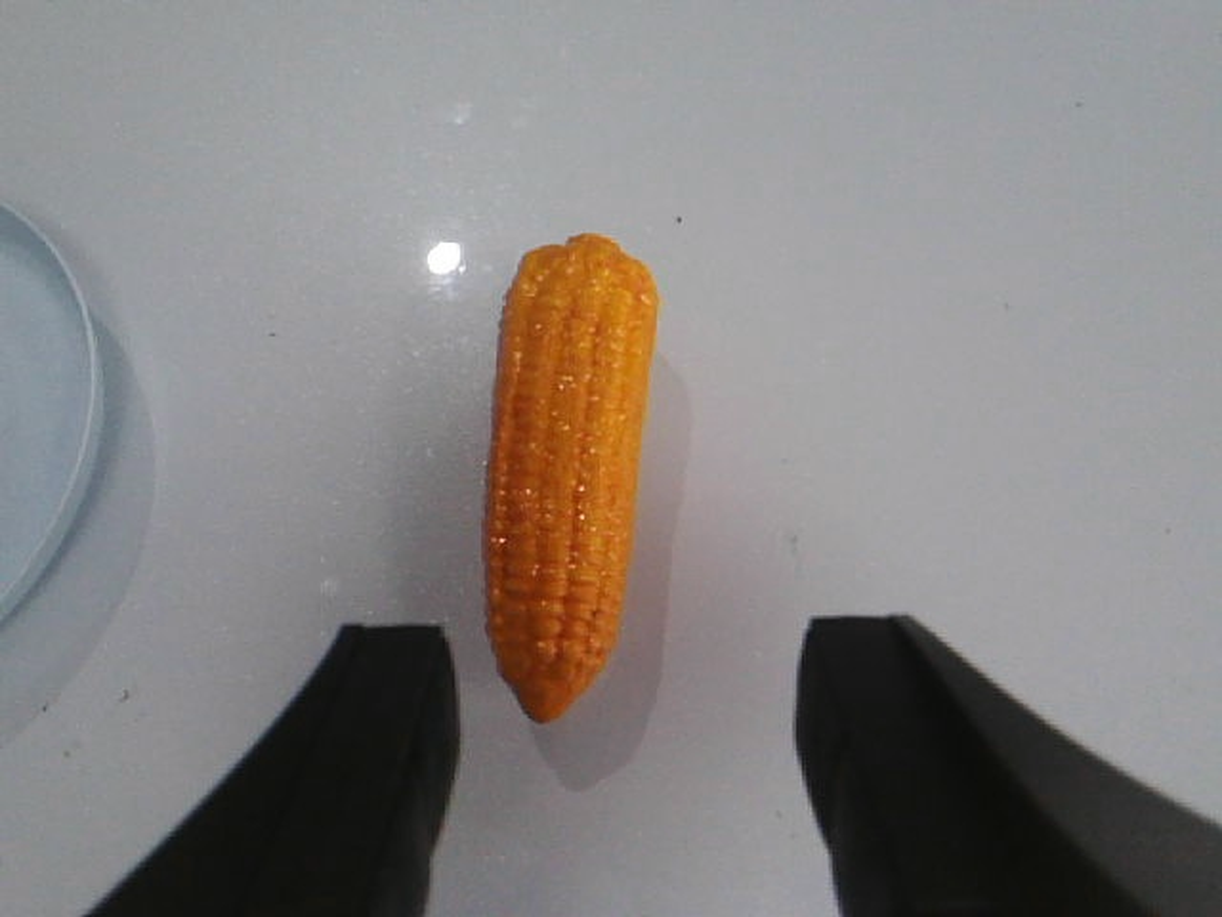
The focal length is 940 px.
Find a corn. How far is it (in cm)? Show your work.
Pixel: (579, 323)
Opposite edges: (535, 719), (588, 236)
Apparent size = sqrt((588 - 535)^2 + (719 - 236)^2) = 486 px
Real size ≈ 13.6 cm
Distance from the camera = focal length * real size / apparent size = 940 * 13.6 / 486 = 26.3 cm
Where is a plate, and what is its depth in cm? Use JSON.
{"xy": [48, 344], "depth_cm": 31.3}
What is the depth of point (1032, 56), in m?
0.335
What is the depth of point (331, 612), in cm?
28.0
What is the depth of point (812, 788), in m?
0.110
